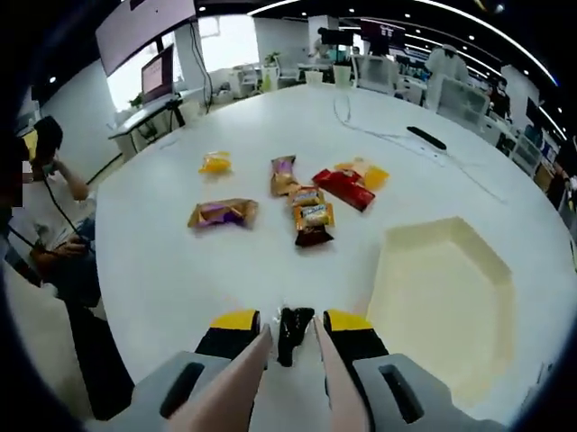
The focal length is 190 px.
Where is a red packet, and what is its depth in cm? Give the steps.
Pixel: (339, 184)
Endpoints: (338, 197), (353, 171)
Apparent size = √((353 − 338)² + (197 − 171)²) = 30 px
True size ≈ 3.7 cm
Distance = focal length × true size ÷ apparent size = 190 × 3.7 ÷ 30 = 23.4 cm
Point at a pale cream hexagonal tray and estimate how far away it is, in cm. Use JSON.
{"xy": [442, 303], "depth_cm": 12.9}
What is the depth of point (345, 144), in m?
0.325
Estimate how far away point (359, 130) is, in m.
0.371
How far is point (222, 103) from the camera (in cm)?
358.7
